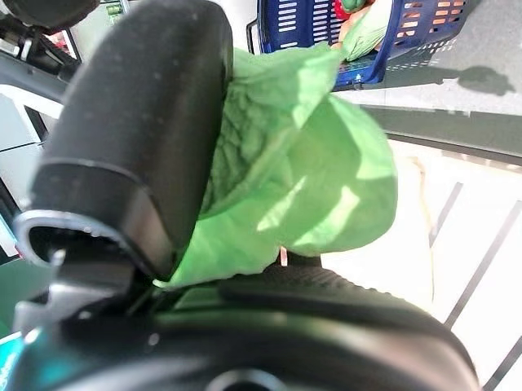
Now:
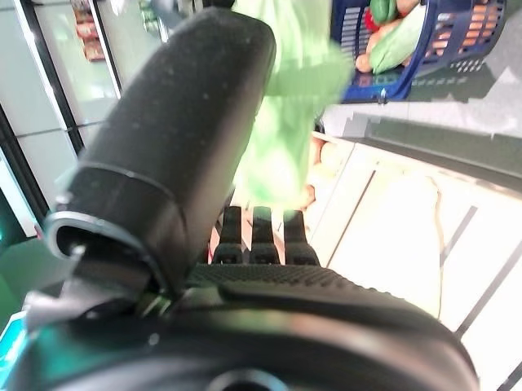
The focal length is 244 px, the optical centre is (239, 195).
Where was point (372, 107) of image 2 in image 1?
[349, 94]
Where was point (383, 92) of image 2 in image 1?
[358, 77]
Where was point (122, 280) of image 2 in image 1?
on the gripper
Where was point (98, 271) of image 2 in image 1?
on the gripper
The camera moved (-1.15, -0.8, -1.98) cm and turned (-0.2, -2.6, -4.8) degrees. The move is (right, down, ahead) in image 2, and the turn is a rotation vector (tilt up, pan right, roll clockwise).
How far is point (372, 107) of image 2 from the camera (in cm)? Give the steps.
In image 1: (349, 94)
Lens distortion: small
Corrected for the turn = (349, 94) rotated by (0.2, 2.6, 4.8) degrees = (371, 101)
Parallax in y = 101 - 107 = -6 px, too small to triangulate
Depth ≈ 88.9 cm
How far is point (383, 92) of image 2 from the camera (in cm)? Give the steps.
In image 1: (358, 77)
Lens distortion: small
Corrected for the turn = (358, 77) rotated by (0.2, 2.6, 4.8) degrees = (382, 84)
Parallax in y = 84 - 92 = -8 px, too small to triangulate
Depth ≈ 52.2 cm
